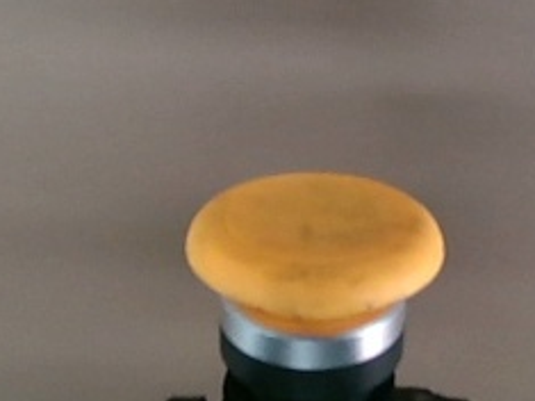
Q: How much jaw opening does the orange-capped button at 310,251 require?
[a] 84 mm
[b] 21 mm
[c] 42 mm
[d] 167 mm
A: c
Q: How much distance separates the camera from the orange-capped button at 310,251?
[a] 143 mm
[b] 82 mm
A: a
